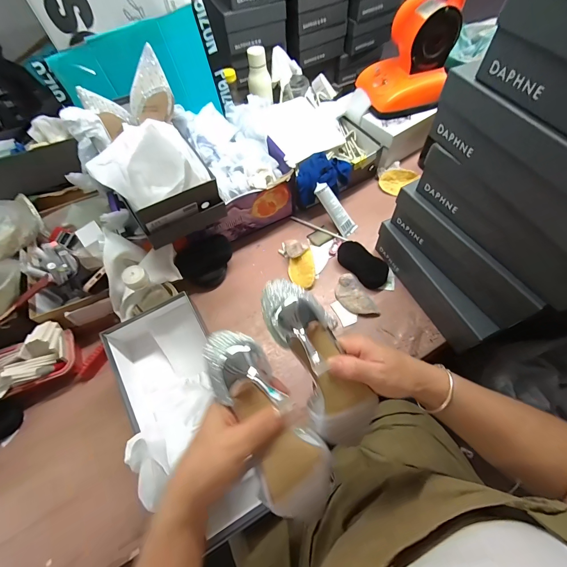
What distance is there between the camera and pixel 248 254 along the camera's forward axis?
2.381ft

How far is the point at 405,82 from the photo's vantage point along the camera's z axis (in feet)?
2.444

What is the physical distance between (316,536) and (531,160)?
0.572 m

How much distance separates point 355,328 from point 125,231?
520mm

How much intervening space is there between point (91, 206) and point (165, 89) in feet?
1.035

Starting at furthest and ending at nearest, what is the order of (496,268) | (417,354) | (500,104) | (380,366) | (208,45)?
(208,45)
(417,354)
(496,268)
(500,104)
(380,366)

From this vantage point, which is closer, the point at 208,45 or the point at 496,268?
the point at 496,268

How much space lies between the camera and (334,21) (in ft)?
2.956

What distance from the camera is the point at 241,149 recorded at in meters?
0.721

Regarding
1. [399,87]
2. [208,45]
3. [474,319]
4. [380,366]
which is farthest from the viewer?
[399,87]

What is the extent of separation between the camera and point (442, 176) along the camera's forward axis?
1.587ft

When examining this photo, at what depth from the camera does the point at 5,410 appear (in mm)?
567

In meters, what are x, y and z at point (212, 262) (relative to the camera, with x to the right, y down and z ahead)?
(-0.164, -0.049, 0.682)

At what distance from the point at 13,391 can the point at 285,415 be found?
57.3 centimetres

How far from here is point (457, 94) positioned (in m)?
0.406

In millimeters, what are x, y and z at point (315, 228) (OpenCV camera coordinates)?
(82, -141, 757)

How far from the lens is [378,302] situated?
0.651m

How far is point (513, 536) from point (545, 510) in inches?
1.53

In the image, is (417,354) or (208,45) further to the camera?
(208,45)

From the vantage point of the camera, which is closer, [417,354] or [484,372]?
[417,354]

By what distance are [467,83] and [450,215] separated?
19.3 cm

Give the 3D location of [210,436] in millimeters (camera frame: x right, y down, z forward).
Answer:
(-66, 137, 264)

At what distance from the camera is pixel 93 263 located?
0.668 m
